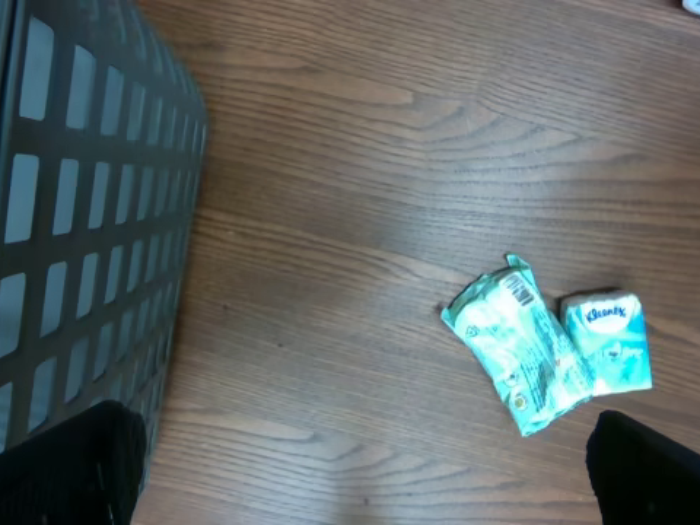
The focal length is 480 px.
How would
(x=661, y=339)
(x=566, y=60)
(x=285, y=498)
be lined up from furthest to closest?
(x=285, y=498), (x=661, y=339), (x=566, y=60)

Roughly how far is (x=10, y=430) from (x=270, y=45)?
11.85 inches

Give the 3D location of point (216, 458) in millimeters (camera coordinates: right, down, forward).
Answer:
(-113, 167, 404)

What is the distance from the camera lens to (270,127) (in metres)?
0.365

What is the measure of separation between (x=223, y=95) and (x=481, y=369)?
0.297m

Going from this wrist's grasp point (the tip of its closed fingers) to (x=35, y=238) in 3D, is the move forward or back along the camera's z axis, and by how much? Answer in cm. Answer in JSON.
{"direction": "forward", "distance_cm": 5.2}

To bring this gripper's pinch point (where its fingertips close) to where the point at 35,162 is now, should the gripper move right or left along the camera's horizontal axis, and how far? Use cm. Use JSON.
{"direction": "left", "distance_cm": 9.3}

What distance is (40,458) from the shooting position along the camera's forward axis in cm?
7.1

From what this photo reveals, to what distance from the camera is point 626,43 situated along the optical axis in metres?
0.346

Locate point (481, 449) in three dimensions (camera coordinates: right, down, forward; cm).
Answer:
(11.1, 15.8, 39.4)

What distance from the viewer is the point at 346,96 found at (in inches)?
14.15

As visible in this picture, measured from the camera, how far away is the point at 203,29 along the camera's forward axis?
357mm

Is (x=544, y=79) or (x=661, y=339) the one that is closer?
(x=544, y=79)

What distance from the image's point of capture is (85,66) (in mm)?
159

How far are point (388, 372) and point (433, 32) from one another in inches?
10.46

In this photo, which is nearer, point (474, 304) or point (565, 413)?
point (474, 304)

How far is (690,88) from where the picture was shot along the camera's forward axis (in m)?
0.348

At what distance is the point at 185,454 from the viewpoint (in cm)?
40.5

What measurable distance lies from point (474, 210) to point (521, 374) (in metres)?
0.130

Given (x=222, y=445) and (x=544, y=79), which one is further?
(x=222, y=445)

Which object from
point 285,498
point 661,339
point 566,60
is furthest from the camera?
point 285,498

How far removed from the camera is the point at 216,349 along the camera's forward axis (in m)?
0.391

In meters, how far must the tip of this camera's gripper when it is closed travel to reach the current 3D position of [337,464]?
0.335

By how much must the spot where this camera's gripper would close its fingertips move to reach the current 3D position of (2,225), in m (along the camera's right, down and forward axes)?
(-0.087, -0.043, 0.023)

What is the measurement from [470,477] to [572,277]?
18.8cm

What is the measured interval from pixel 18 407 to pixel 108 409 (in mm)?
92

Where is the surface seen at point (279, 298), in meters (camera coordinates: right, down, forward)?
(-0.056, 0.029, 0.382)
